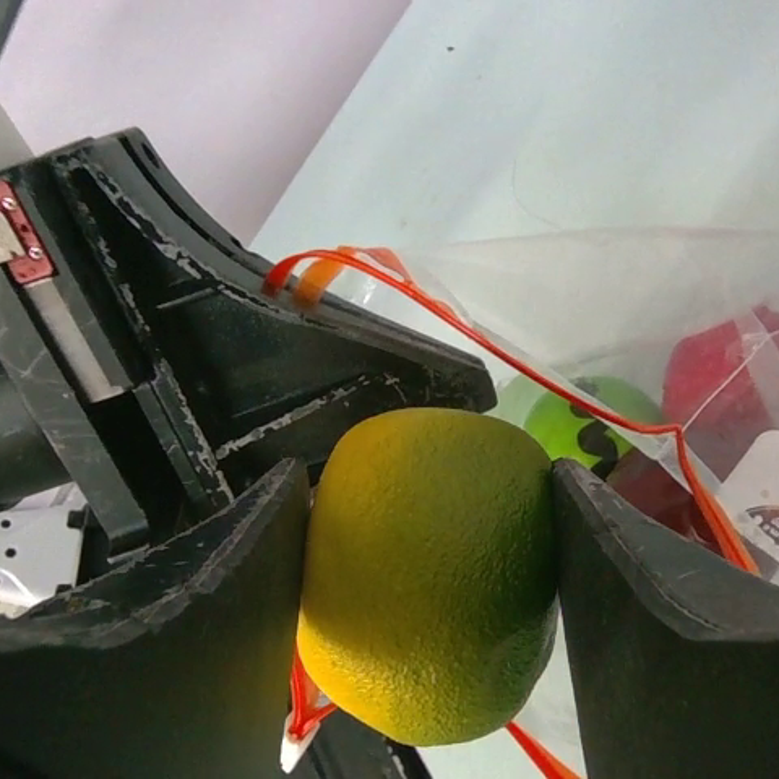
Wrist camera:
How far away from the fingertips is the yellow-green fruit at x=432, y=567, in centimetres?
2.8
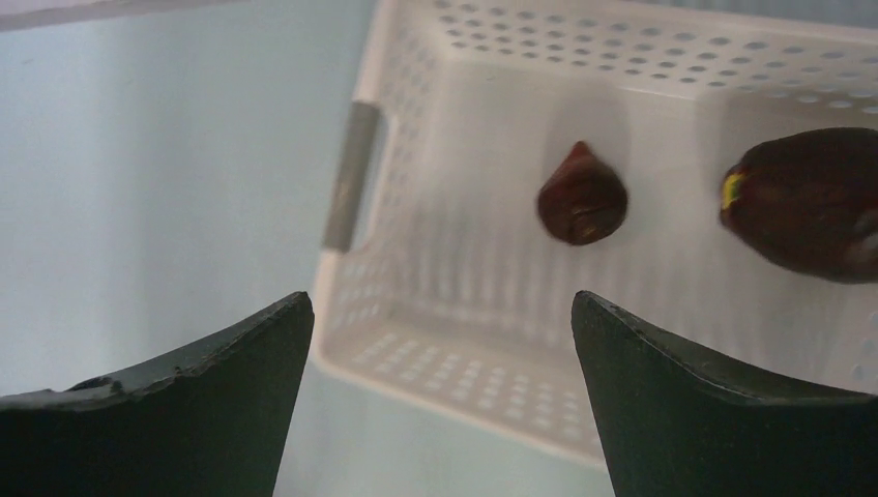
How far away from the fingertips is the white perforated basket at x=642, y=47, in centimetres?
17.5
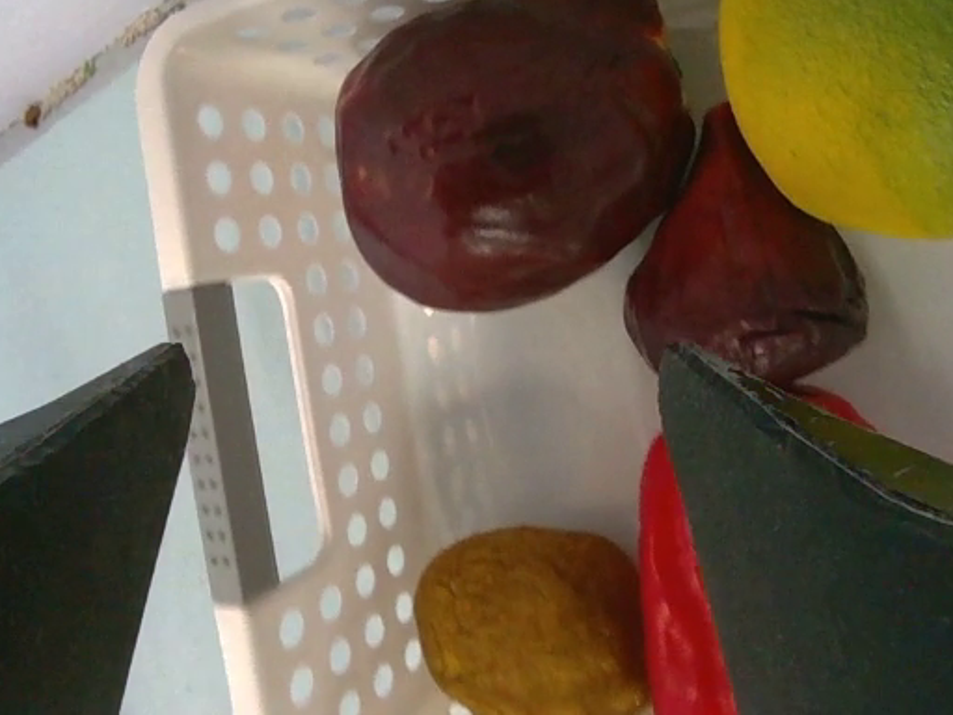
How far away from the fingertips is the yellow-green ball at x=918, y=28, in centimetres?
10.2
